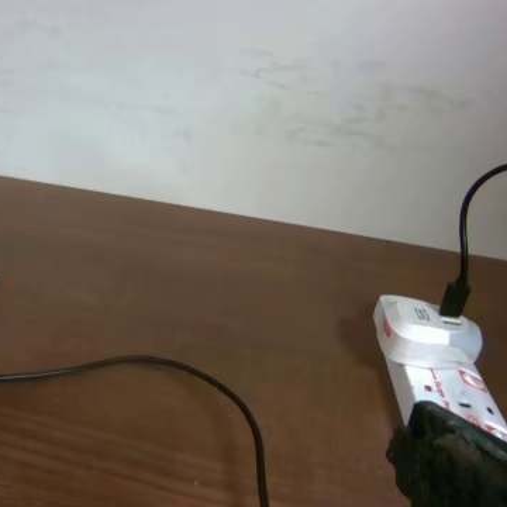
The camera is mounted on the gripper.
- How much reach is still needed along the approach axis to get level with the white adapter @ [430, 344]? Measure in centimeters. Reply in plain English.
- The gripper's remaining advance to be level with the white adapter @ [430, 344] is 20.6 centimeters.
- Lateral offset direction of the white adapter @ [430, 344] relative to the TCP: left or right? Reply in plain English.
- Measured against the claw, the white adapter @ [430, 344] lies right.
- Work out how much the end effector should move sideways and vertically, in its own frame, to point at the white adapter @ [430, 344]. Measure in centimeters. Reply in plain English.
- The in-plane displacement from the gripper axis to the white adapter @ [430, 344] amounts to 17.5 centimeters to the right and 12.9 centimeters down.
